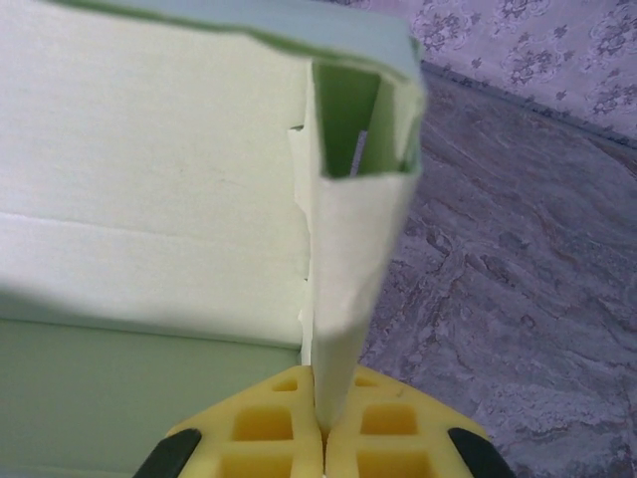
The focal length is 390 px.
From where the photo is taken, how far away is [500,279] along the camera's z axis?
1.171 feet

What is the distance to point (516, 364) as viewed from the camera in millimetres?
324

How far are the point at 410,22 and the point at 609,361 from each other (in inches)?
15.79

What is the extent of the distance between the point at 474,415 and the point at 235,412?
28.4cm

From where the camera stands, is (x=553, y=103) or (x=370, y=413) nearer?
(x=370, y=413)

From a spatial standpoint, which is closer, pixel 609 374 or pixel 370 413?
pixel 370 413

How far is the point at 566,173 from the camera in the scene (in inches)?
17.32

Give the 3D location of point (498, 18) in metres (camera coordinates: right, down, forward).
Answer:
(0.192, -0.238, 0.415)

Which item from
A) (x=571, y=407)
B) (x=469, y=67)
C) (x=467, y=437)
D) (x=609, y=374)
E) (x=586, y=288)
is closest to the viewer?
(x=467, y=437)

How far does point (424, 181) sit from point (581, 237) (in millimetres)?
180

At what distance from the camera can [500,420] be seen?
30.0 centimetres

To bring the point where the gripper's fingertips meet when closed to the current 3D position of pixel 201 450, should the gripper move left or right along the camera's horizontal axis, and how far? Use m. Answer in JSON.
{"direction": "left", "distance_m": 0.019}

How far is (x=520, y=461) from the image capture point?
291 mm

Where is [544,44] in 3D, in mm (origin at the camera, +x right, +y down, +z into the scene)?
(250, -217, 427)

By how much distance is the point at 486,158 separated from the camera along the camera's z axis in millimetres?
419

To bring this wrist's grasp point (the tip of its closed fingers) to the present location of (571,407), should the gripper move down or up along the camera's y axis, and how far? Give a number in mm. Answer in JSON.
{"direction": "down", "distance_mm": 104}

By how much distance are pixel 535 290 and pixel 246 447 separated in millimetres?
370

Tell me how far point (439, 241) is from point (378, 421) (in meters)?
0.305

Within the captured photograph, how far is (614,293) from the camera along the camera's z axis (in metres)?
0.382

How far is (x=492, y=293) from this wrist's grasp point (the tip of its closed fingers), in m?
0.298

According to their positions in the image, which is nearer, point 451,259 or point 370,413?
point 370,413

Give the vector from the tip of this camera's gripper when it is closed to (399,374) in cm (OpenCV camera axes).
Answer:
(6.0, 6.9, 20.4)

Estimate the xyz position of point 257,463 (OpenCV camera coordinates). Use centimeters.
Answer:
(-1.0, 3.4, 5.9)

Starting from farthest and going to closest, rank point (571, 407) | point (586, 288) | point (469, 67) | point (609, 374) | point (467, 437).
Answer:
point (469, 67) > point (586, 288) > point (609, 374) > point (571, 407) > point (467, 437)

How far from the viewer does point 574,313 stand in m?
0.360

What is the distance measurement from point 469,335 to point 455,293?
1.45 inches

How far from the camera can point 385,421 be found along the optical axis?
7.2 cm
